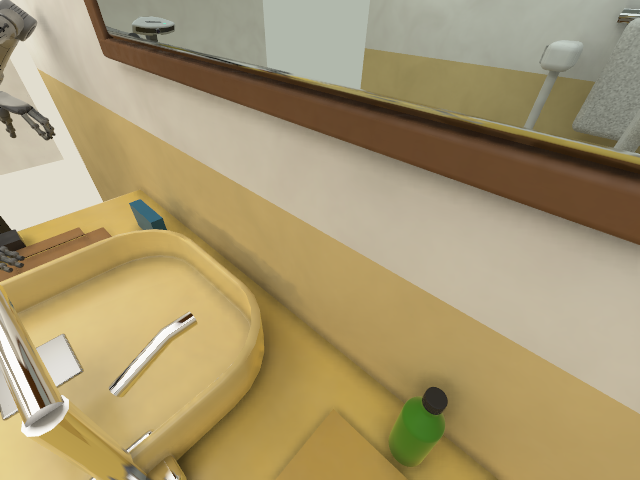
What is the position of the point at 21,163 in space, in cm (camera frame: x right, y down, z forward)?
(-318.4, -81.6, 319.3)

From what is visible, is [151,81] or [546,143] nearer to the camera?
[546,143]

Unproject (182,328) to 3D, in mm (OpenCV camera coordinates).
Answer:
(-194, 125, 422)

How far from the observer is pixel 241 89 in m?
0.501

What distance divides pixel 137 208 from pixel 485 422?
1.143 meters

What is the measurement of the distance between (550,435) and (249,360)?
20.56 inches

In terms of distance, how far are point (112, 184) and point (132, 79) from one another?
104.7 cm

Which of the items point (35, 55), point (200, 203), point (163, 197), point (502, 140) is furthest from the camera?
point (35, 55)

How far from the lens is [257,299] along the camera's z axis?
0.877 metres

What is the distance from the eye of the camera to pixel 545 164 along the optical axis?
268 mm

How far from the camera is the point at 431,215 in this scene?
40.4cm

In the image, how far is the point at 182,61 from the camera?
1.927 ft

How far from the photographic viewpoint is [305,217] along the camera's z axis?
598 mm

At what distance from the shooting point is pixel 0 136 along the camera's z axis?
2990mm

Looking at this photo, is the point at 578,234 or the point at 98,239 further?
the point at 98,239

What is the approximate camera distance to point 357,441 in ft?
1.951

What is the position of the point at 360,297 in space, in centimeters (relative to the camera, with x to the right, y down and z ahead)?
(8.1, 11.4, 59.6)

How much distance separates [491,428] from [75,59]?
1.677 m

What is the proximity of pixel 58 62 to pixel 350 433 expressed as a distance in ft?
5.886

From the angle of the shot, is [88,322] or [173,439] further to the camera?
[88,322]

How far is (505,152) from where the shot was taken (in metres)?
0.285

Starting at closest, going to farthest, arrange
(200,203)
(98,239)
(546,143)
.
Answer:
(546,143) < (200,203) < (98,239)

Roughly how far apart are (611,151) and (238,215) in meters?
0.714
